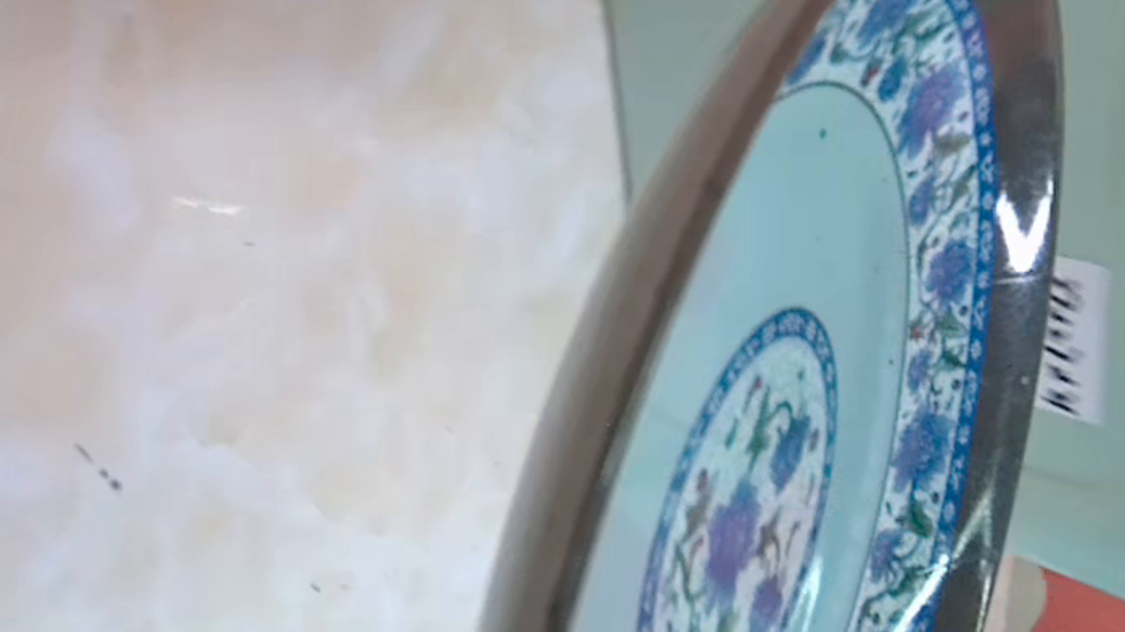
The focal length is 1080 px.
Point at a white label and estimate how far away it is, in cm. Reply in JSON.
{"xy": [1087, 391], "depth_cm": 24.8}
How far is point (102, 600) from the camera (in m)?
0.229
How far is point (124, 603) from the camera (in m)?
0.232
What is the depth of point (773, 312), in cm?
13.9
